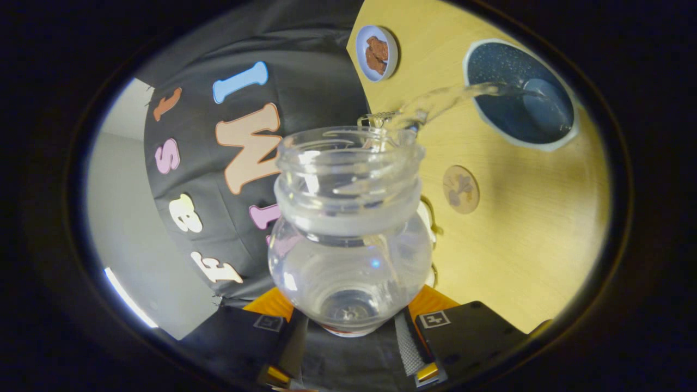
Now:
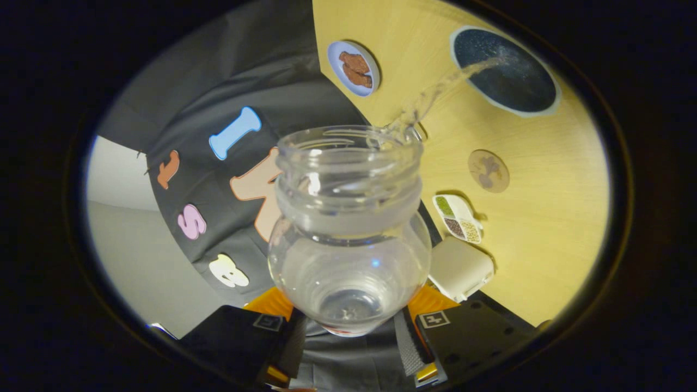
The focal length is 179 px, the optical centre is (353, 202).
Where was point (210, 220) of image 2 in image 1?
[185, 157]
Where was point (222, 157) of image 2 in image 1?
[219, 100]
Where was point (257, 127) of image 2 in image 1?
[262, 81]
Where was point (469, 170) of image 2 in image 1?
[442, 181]
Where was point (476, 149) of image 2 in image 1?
[456, 164]
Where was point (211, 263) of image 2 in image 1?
[172, 202]
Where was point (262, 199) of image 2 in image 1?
[240, 148]
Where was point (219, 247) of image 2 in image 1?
[184, 187]
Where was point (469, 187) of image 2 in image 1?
[436, 198]
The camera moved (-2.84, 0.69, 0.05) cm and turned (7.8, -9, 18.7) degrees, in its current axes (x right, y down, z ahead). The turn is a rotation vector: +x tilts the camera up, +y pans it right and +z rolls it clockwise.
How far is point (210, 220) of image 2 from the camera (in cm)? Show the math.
Match in image 1: (185, 157)
Lens distortion: too large to triangulate
Estimated depth ≈ 68.4 cm
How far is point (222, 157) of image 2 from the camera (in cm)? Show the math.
Match in image 1: (219, 100)
Lens distortion: too large to triangulate
Estimated depth ≈ 66.2 cm
